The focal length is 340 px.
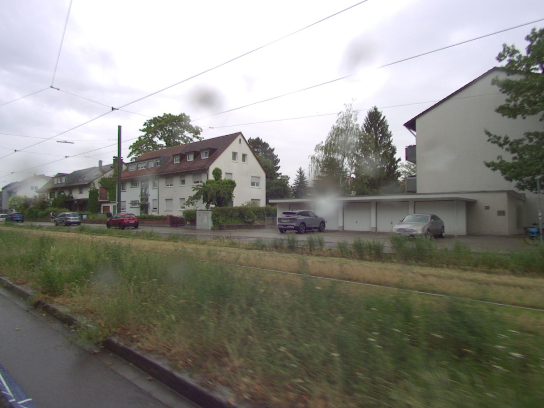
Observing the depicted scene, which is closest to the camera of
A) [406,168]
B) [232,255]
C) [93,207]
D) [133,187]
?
[232,255]

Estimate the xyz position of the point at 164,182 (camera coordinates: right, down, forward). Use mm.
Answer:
(-13742, -2717, 42853)

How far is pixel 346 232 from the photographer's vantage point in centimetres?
2639

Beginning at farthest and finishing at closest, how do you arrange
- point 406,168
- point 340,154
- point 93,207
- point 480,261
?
point 406,168, point 93,207, point 340,154, point 480,261

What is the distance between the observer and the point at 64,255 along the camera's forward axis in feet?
27.8

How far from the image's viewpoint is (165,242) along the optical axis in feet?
58.0

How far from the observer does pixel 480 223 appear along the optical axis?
811 inches

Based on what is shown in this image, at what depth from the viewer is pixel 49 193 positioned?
6916 cm

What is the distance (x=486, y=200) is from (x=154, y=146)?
217 feet

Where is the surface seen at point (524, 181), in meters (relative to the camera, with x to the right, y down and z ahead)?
(14.48, -1.25, 19.72)

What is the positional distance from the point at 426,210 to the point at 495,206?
3.81 metres

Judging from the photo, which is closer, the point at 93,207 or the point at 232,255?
the point at 232,255

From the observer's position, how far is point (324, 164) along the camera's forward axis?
43323 millimetres

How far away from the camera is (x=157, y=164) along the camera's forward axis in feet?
151

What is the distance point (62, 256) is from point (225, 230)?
19.5 meters

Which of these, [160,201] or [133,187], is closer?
[160,201]

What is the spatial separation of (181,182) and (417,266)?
35.2 meters

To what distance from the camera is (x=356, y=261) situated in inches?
411

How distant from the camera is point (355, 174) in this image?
43442 mm

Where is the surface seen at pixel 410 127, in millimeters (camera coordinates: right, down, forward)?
(12196, -6515, 30040)

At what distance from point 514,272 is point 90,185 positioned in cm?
6081

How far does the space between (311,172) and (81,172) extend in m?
52.2
